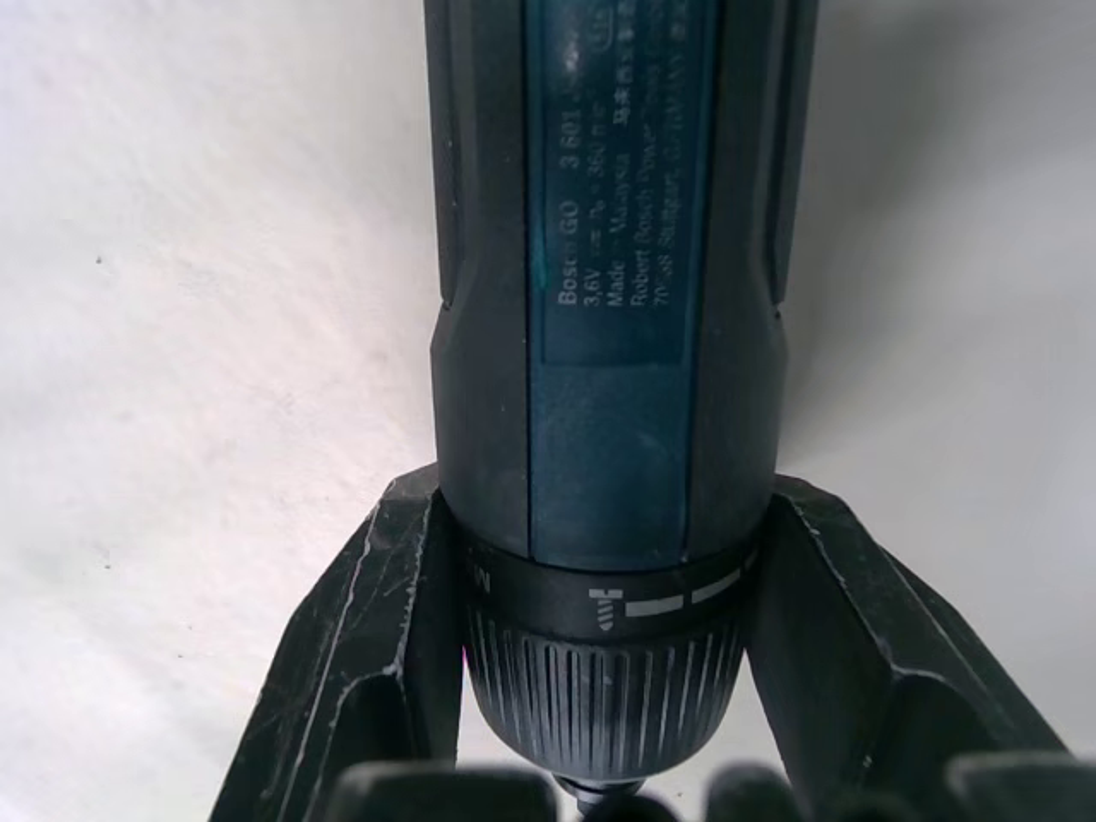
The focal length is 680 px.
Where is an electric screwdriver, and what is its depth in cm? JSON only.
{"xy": [619, 137], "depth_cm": 5.6}
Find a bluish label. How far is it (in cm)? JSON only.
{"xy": [622, 86], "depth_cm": 5.6}
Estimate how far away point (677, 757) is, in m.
0.08
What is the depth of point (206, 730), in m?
0.13
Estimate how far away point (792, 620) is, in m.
0.08
